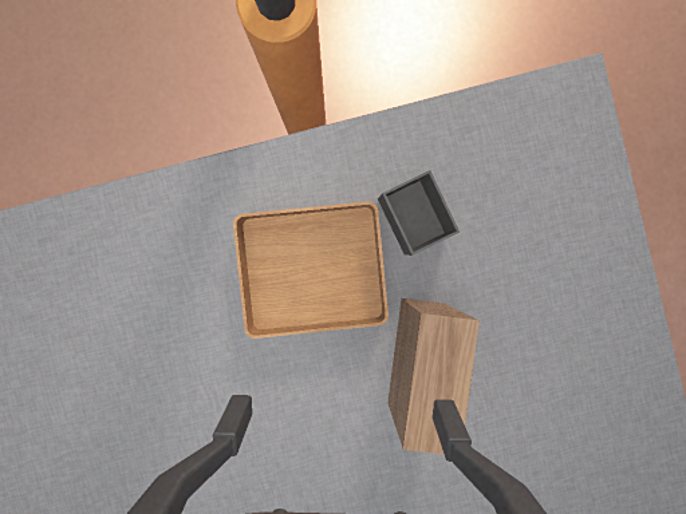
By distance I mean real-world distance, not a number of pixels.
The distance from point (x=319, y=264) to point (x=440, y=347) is 16.5 centimetres.
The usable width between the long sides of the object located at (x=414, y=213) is 5.1 centimetres.
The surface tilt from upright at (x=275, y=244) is 90 deg.
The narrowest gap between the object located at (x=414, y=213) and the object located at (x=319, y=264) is 0.9 centimetres.
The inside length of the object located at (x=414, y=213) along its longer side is 6.8 centimetres.
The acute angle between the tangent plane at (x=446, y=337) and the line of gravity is 90 deg.
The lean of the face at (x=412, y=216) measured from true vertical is 90 deg.
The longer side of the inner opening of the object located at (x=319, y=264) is 15.3 centimetres.
